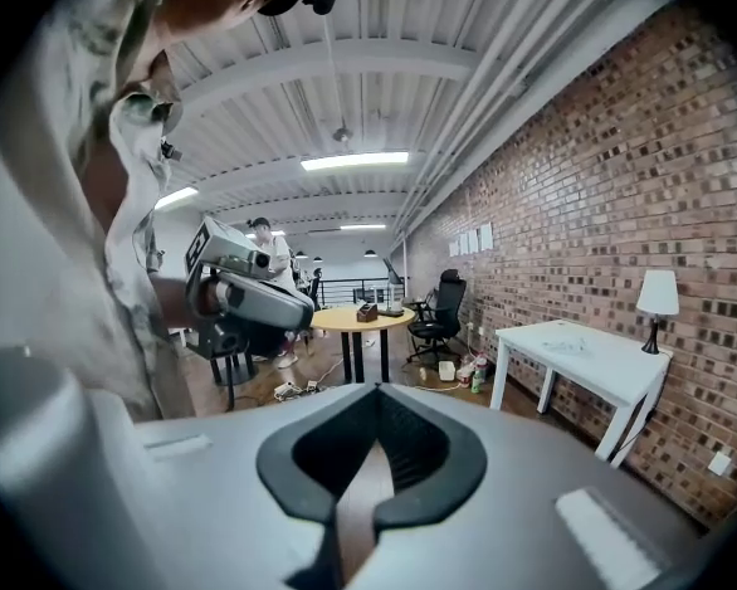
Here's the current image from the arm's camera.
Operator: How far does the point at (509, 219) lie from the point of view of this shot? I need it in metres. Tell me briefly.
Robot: From the viewpoint of this photo, the point at (509, 219) is 1.412 metres away.
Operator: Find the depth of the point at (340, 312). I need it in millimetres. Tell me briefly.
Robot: In camera coordinates, the point at (340, 312) has a depth of 1824 millimetres.
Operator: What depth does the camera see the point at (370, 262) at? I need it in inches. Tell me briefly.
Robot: Measured from the camera, the point at (370, 262) is 196.9 inches away.
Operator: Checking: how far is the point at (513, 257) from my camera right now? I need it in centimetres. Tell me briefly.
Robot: Measured from the camera, the point at (513, 257) is 142.6 centimetres away.
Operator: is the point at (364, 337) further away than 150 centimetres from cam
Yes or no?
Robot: Yes
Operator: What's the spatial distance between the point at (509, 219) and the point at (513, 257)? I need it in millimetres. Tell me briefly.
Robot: A string stretched from the point at (509, 219) to the point at (513, 257) would measure 356 millimetres.
